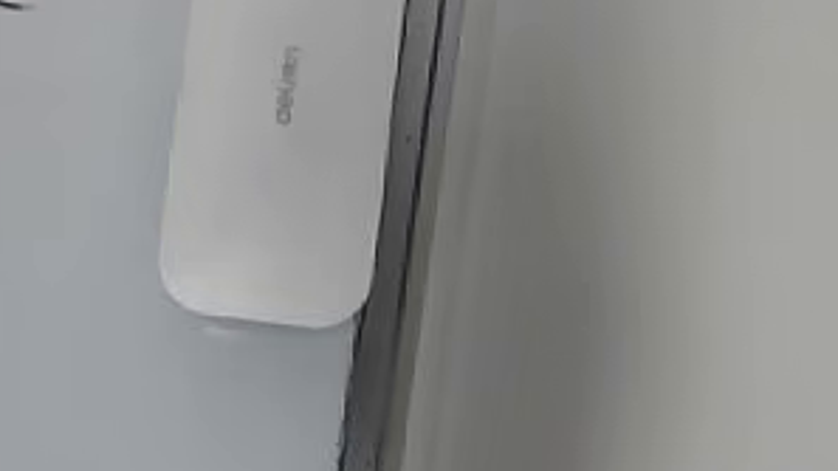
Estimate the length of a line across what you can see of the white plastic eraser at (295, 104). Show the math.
Actual span ~ 6.4 cm
Endpoints: (182, 90), (389, 116)
Span in the image = sqrt((389 - 182)**2 + (116 - 90)**2) = 209 px
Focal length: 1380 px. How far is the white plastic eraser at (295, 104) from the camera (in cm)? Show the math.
Depth = focal length * actual span / span in the image = 1380 * 6.4 / 209 = 42.3 cm
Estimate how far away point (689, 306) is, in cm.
43.2
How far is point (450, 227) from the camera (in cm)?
43.3
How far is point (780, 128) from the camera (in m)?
0.442
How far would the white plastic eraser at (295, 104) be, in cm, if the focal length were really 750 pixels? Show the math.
Depth = focal length * actual span / span in the image = 750 * 6.4 / 209 = 23.0 cm
